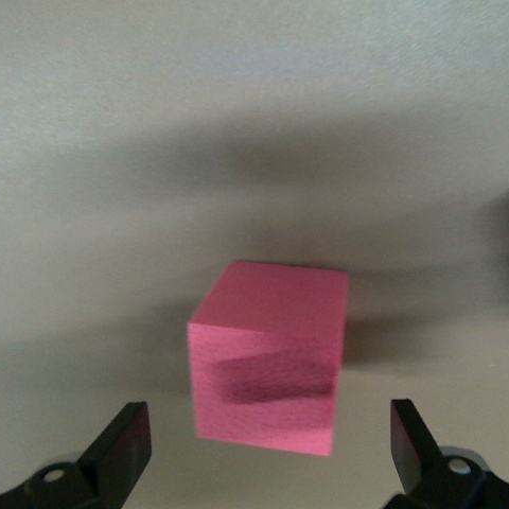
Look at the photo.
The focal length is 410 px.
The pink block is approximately 5.9 centimeters in width.
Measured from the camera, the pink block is 15.3 centimeters away.
